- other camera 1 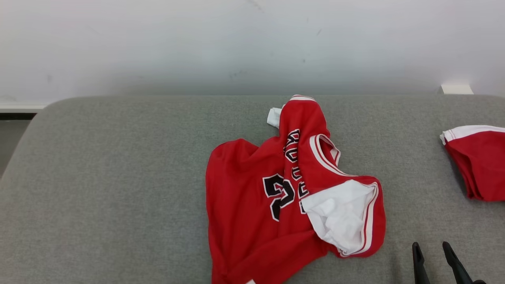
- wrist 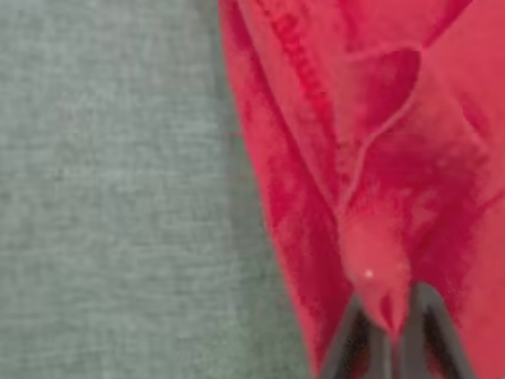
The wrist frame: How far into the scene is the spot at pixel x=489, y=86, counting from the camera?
About 121 millimeters.
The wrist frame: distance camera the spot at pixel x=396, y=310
About 95 millimeters.
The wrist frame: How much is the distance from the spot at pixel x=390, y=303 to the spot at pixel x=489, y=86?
About 52 millimeters.
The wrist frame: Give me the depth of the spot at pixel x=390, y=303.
About 97 millimeters.
